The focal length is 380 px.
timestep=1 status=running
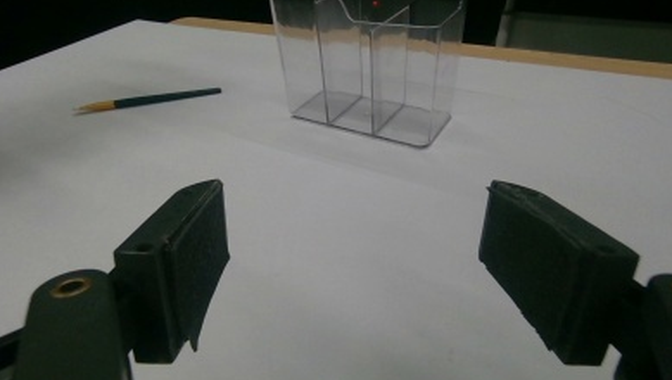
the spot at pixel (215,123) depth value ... 33.2 cm
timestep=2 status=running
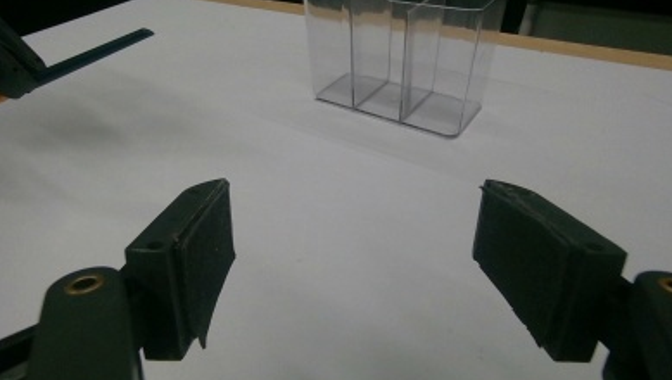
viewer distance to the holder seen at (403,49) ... 24.6 cm
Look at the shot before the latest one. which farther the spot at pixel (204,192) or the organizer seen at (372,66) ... the organizer seen at (372,66)
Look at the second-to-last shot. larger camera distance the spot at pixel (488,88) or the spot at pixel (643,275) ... the spot at pixel (488,88)
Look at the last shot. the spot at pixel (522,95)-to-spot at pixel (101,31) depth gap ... 17.5 cm
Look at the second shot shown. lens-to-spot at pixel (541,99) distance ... 30.5 cm
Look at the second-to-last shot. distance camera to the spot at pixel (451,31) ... 23.9 cm
